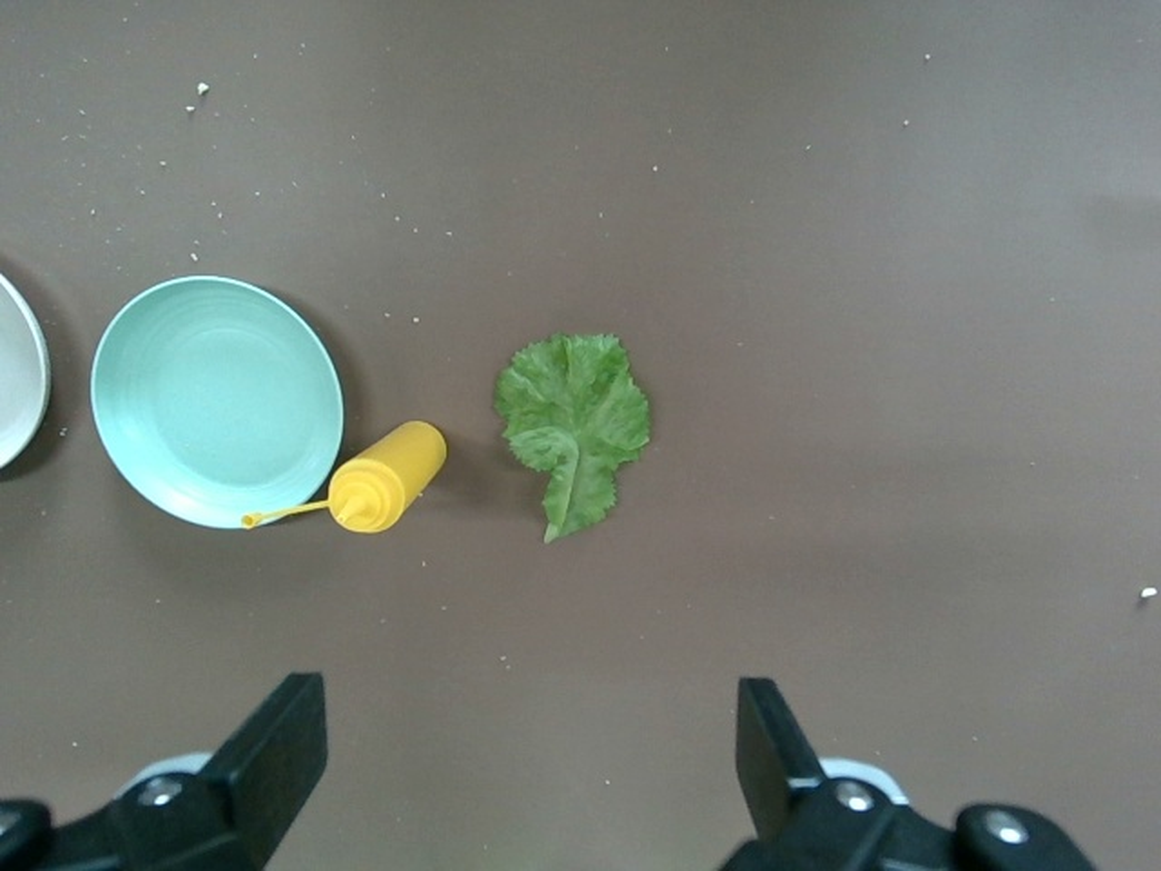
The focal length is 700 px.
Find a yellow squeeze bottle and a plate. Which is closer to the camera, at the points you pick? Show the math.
Yellow squeeze bottle: at (372, 489), depth: about 41.9 cm
Plate: at (214, 381), depth: about 55.5 cm
Comparison: 41.9 < 55.5
Closer to the camera: yellow squeeze bottle
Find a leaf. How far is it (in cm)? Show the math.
Pixel: (570, 403)
Edges: (546, 342), (611, 509)
Size in pixels = sqrt((611 - 546)^2 + (509 - 342)^2) = 179 px
Real size: about 14.3 cm
Distance from the camera = focal length * real size / size in pixels = 700 * 14.3 / 179 = 55.9 cm
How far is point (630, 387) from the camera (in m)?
0.543
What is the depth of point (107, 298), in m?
0.549
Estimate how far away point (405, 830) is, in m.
0.642
